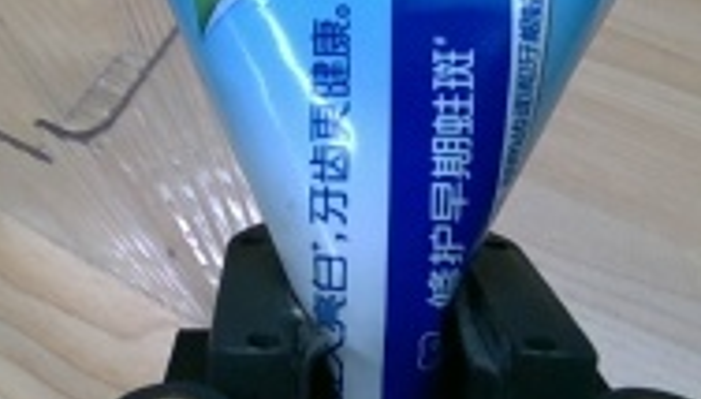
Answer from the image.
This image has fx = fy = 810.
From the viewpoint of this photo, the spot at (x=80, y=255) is 10.1 in away.
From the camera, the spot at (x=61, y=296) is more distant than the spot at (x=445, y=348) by 6.6 in.
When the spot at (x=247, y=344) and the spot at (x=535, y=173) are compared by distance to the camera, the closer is the spot at (x=247, y=344).
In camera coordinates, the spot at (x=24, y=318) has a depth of 9.9 in.
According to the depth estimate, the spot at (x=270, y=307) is 3.3 in from the camera.
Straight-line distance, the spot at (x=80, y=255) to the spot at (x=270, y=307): 7.5 in.
